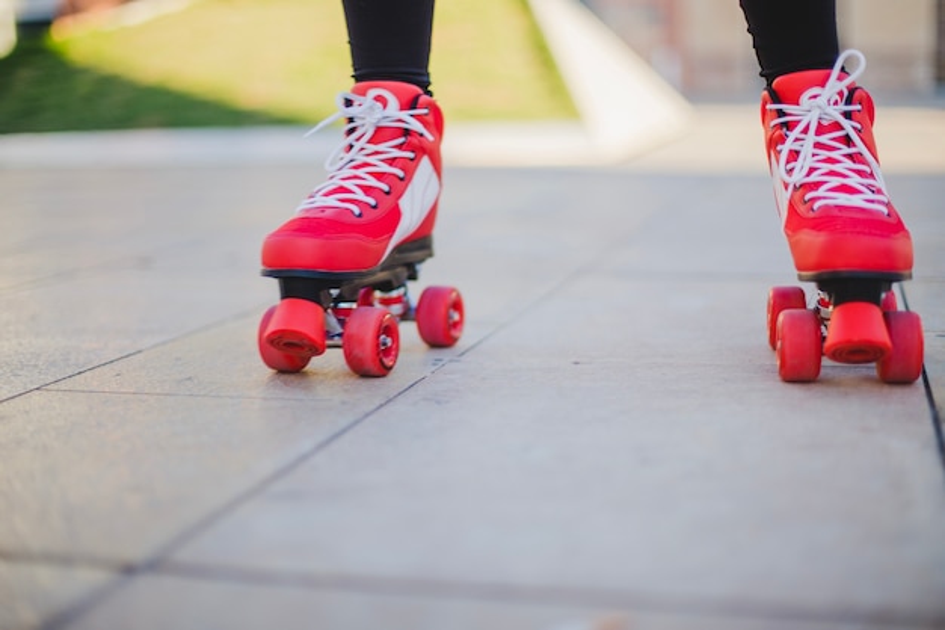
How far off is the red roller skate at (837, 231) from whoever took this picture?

The z-distance from the camera to the red roller skate at (837, 231) is 1.51m.

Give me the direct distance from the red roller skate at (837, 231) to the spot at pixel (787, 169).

Measured point to point, the red roller skate at (837, 231) and the spot at pixel (787, 169) are 0.12m apart.

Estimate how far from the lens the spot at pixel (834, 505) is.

The depth of the spot at pixel (834, 505) is 1.24m.

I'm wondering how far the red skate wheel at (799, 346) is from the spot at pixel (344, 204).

The segment joining the spot at pixel (344, 204) and the red skate wheel at (799, 346) has a length of 0.40m.

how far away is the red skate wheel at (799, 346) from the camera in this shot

The red skate wheel at (799, 346) is at a depth of 1.52m.

